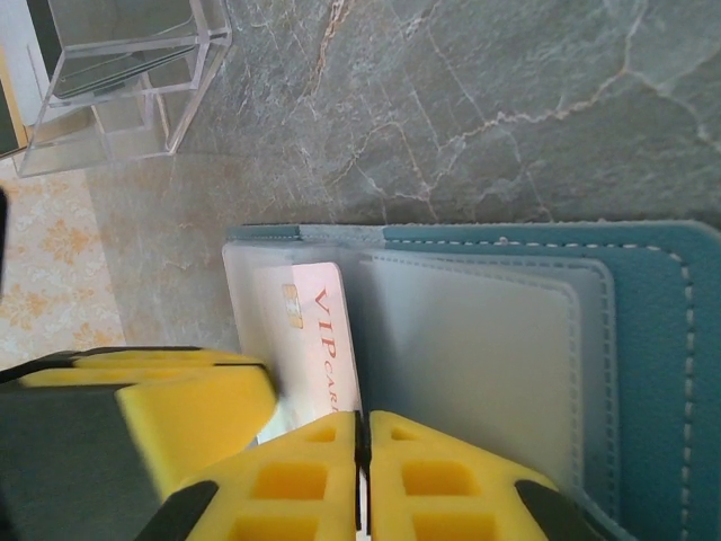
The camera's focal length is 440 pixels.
<question>I want to know how far the spot at 19,95 is from the camera. Use inches.</question>
<answer>The spot at 19,95 sits about 6.7 in away.</answer>
<question>Could you estimate how far the spot at 242,156 is from the camera (inches)?</question>
<answer>Depth: 6.1 in.</answer>
<question>Distance of the spot at 486,294 from the lens (inches)?</question>
<answer>Estimated at 2.9 in.</answer>
<question>How much distance separates the camera from the spot at 473,375 (inches)?</question>
<answer>It's 3.1 in away.</answer>
<question>depth from camera for the spot at 489,395
Use inches.</question>
<answer>Roughly 3.0 in from the viewpoint.</answer>
